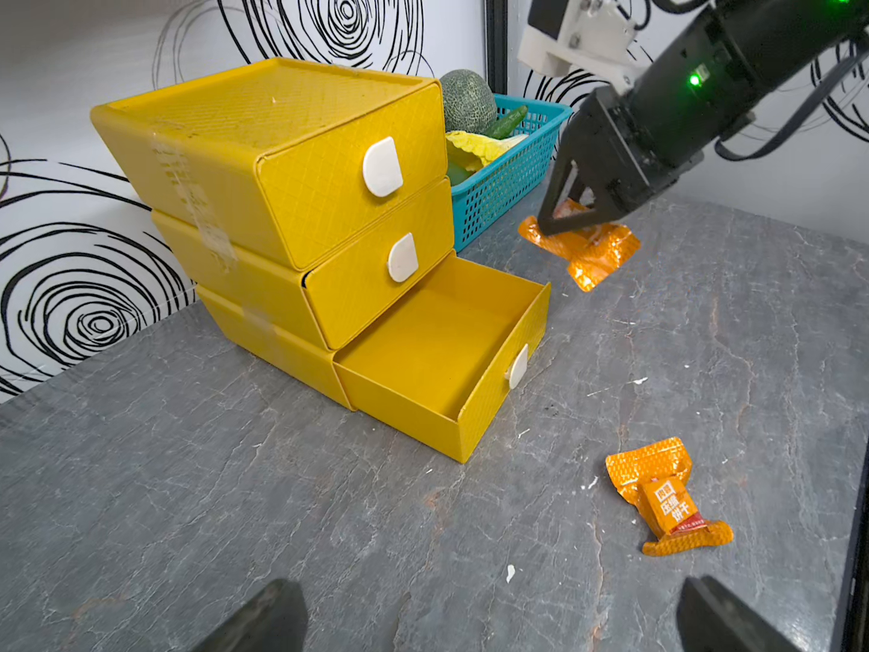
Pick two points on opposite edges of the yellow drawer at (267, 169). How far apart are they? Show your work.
Actual span ≈ 25.6 cm
Opposite edges: (147, 202), (443, 121)
Span in pixels = √((443 - 147)² + (202 - 121)²) = 307 px
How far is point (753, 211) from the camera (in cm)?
68.2
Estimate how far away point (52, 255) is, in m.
0.43
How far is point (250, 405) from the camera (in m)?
0.41
